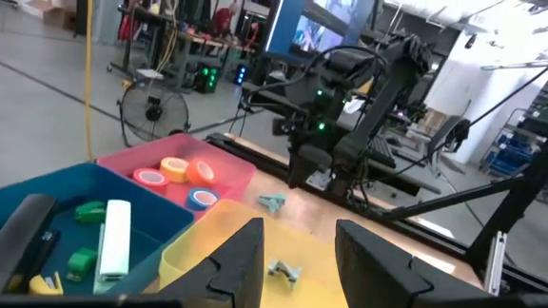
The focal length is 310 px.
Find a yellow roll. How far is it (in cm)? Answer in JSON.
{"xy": [174, 165], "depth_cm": 60.6}
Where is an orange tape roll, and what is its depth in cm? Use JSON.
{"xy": [200, 172], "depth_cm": 59.5}
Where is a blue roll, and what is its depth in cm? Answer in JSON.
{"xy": [202, 199], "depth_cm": 53.4}
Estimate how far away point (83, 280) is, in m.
0.34
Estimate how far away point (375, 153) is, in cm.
101.1
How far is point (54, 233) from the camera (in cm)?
37.0
